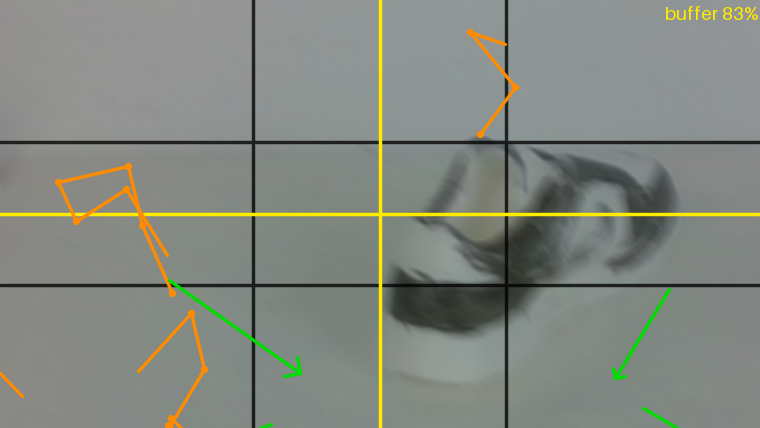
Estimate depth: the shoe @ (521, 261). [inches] Somewhere near 17.3 in.
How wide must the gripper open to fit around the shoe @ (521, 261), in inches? Probably around 3.1 in.
